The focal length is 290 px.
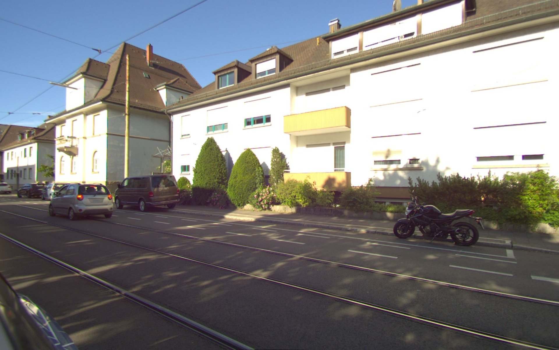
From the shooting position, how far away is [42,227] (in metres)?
9.60

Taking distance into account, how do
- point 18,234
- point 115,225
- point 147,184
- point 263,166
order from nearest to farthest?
point 18,234 → point 115,225 → point 147,184 → point 263,166

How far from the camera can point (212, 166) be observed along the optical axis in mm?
17745

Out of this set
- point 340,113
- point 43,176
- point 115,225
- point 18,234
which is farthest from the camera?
point 43,176

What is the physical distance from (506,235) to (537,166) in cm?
392

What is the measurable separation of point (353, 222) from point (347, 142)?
218 inches

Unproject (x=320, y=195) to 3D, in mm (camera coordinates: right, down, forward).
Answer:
(2168, 1001, 13848)

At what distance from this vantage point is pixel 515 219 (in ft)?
29.5

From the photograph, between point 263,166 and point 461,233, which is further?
point 263,166

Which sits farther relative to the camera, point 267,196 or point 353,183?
point 267,196

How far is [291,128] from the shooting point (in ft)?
51.4

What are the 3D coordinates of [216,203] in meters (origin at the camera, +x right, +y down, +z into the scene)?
(-3.44, 1.69, 17.09)

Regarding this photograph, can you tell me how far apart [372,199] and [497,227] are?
428cm

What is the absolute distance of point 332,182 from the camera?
14182 millimetres

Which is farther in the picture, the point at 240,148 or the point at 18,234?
the point at 240,148

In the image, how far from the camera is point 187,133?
73.8 feet

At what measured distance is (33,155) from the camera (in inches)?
1558

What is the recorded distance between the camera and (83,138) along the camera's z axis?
28883 millimetres

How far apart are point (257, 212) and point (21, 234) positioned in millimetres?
8901

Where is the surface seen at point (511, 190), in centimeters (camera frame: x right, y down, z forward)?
(735, 50, 902)

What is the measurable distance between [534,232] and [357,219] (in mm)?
5377

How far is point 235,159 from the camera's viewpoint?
19.1m

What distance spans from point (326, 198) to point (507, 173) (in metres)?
6.77
